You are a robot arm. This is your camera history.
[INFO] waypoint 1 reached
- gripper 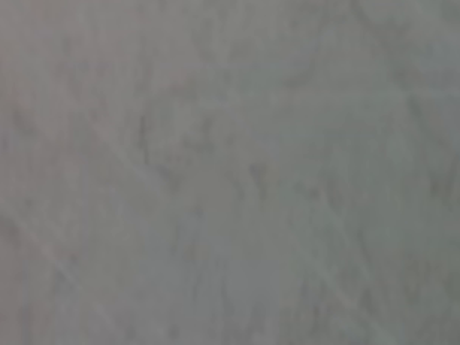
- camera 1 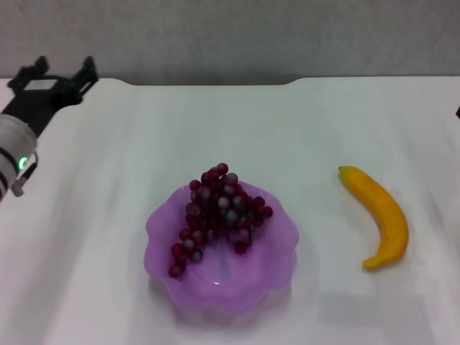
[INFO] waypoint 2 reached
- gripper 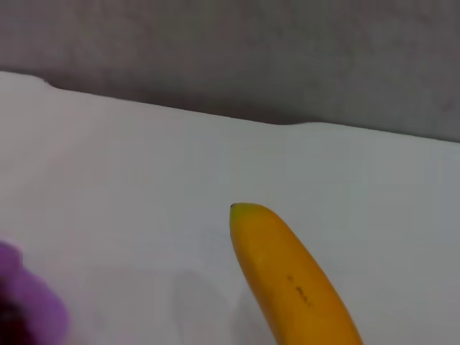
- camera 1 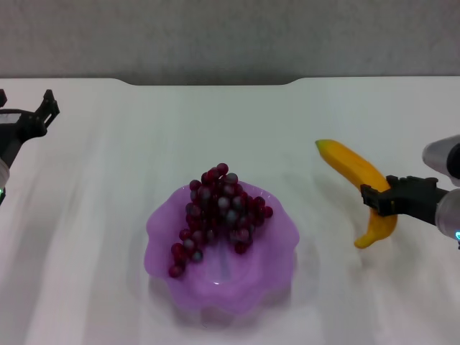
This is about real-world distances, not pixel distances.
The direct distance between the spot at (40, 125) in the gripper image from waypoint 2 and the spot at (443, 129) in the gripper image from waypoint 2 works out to 45 centimetres.
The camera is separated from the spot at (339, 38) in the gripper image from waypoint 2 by 46 centimetres.
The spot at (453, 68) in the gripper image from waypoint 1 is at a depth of 49 centimetres.
